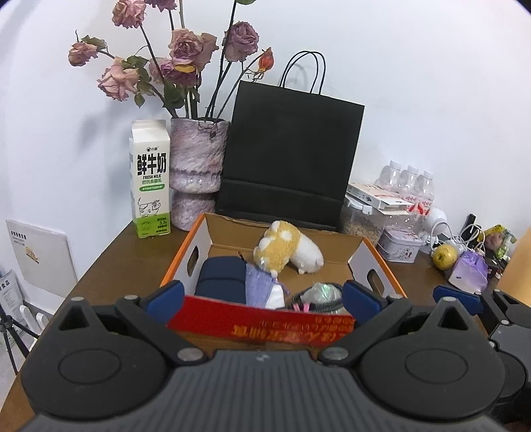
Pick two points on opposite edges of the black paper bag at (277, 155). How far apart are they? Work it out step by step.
Physical span ≈ 25.2 cm
Edge pixels: (226, 146), (351, 170)
Span in the image = √((351 − 226)² + (170 − 146)²) = 127 px
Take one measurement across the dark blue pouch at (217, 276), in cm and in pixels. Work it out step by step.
Physical span ≈ 7.1 cm
Edge pixels: (199, 273), (245, 281)
Span in the image = √((245 − 199)² + (281 − 273)²) = 47 px
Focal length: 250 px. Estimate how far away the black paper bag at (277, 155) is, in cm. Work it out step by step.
Distance = focal length × physical span ÷ span in the image = 250 × 25.2 ÷ 127 = 49.6 cm
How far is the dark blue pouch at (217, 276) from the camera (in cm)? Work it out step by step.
Distance = focal length × physical span ÷ span in the image = 250 × 7.1 ÷ 47 = 37.8 cm
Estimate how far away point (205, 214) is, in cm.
45.9
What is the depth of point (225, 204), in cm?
50.7
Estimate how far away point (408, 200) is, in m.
0.57
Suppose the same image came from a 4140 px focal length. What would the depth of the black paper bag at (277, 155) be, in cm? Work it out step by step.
Distance = focal length × physical span ÷ span in the image = 4140 × 25.2 ÷ 127 = 821.5 cm
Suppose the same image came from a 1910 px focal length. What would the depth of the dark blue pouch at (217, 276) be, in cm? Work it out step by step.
Distance = focal length × physical span ÷ span in the image = 1910 × 7.1 ÷ 47 = 288.5 cm
